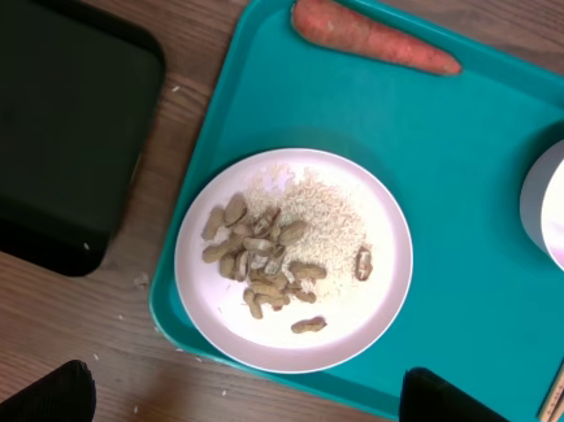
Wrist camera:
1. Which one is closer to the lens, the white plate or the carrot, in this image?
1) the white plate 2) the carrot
2
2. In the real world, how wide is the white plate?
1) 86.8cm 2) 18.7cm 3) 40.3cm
2
